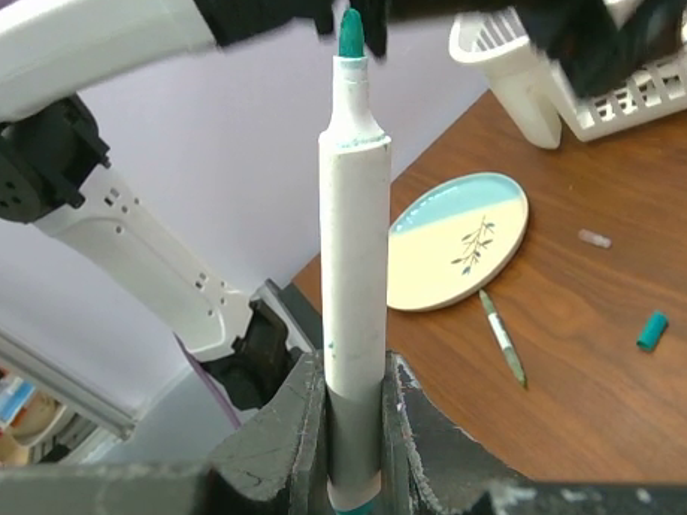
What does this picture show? A gripper holds a white marker with a teal tip upright while a robot arm reaches in above it, beside a wooden table with a plate, a pen, a small cap and a white basket.
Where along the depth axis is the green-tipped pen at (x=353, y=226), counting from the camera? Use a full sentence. From the lens, the green-tipped pen at (x=353, y=226) is about 106 mm away.
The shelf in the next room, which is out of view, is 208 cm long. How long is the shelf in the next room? The shelf in the next room is 208 cm long.
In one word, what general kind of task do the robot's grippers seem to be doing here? Handling
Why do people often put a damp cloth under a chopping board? It stops the board from sliding around while they cut.
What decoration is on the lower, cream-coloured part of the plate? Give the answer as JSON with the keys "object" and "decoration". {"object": "plate", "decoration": "leafy sprig"}
